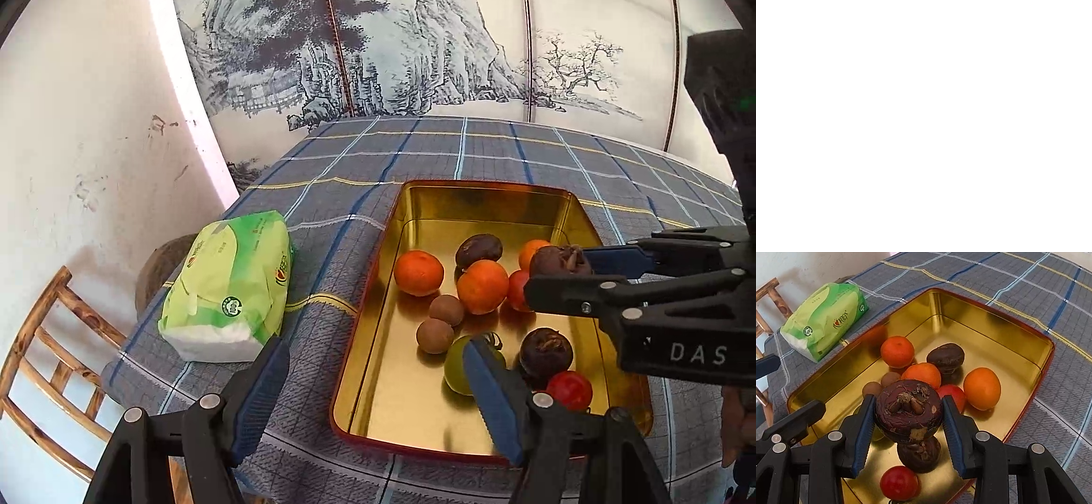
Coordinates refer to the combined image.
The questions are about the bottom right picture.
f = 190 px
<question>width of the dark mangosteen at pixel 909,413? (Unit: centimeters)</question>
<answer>Roughly 3.9 cm</answer>
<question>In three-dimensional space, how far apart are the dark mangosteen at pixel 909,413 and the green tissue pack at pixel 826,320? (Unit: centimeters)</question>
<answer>Roughly 21.3 cm</answer>
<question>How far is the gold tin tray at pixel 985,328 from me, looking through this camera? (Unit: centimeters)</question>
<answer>Roughly 22.2 cm</answer>
